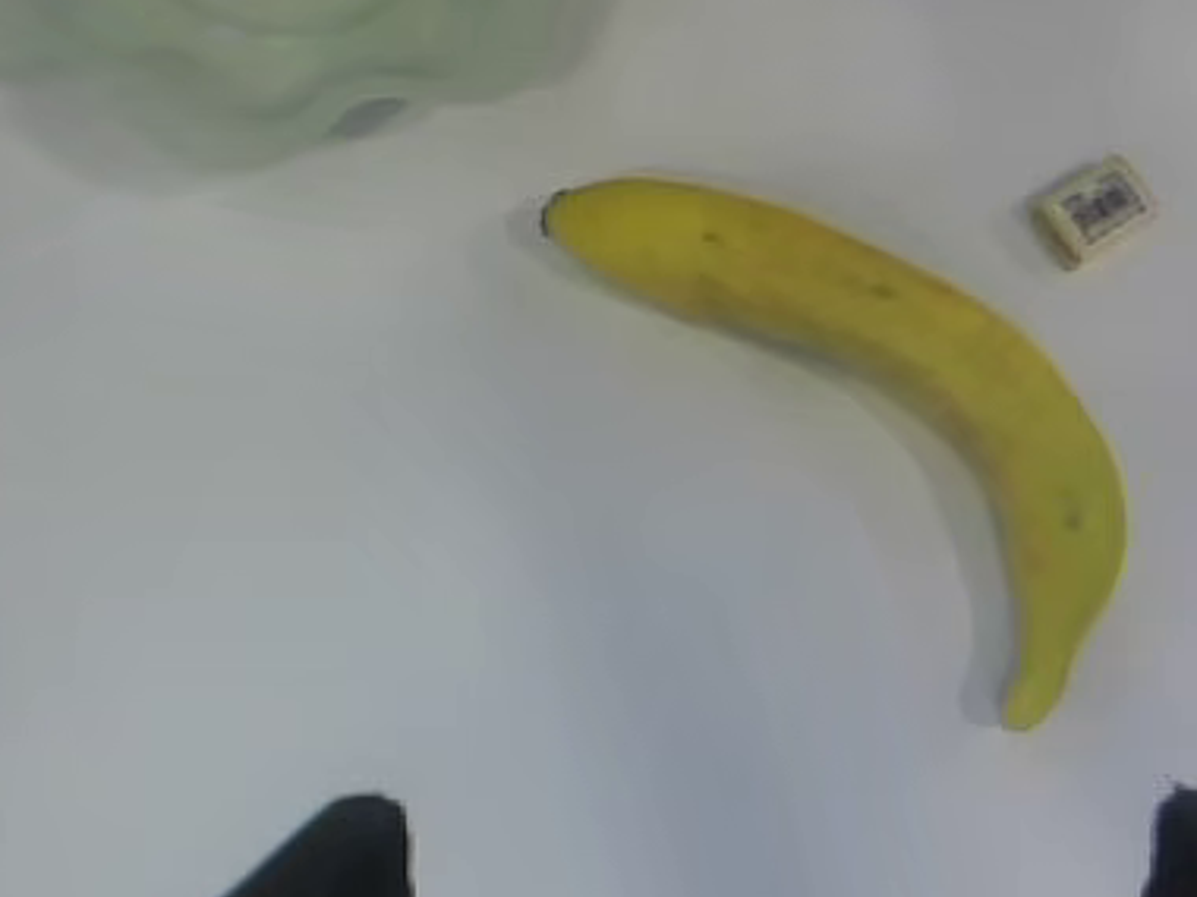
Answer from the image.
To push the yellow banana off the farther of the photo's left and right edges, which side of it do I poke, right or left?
Right
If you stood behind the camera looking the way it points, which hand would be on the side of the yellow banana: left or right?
Right
